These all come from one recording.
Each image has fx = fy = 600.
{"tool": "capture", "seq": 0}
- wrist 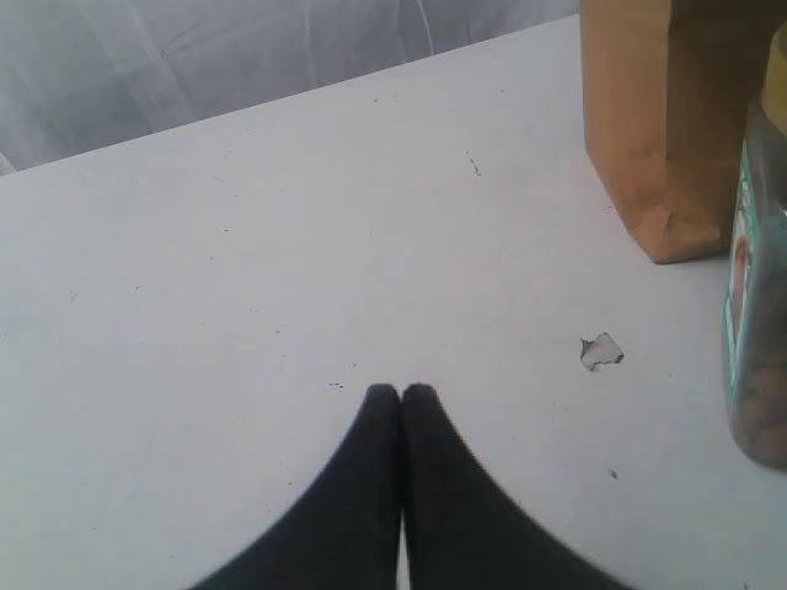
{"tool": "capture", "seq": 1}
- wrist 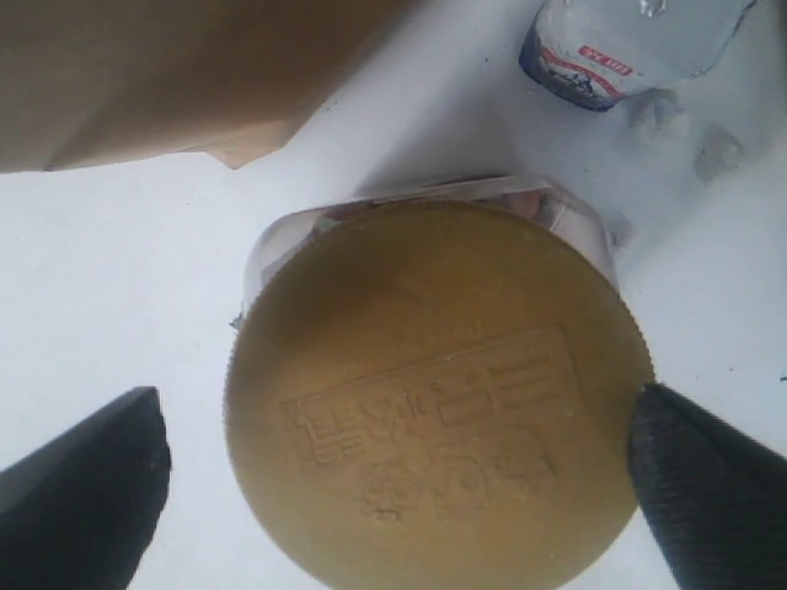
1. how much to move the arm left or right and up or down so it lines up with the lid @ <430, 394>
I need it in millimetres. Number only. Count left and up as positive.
-6, +8
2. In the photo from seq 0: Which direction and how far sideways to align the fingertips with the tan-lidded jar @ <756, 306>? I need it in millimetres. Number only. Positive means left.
-116
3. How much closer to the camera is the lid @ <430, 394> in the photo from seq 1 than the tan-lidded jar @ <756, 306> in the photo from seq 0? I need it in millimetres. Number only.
80
